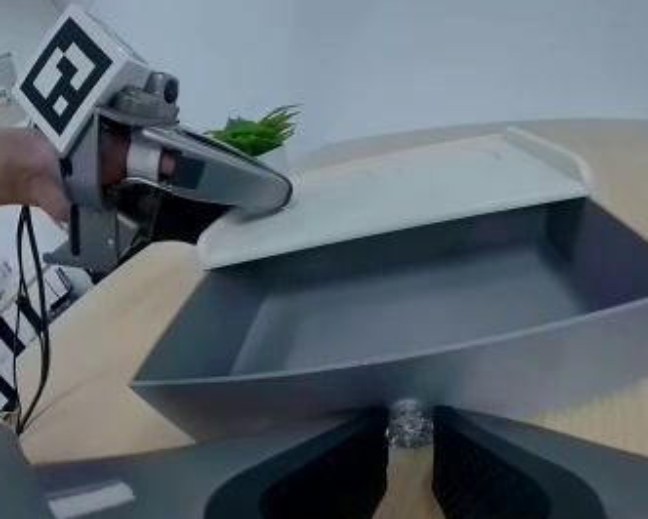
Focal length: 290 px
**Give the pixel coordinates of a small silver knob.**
(408, 424)

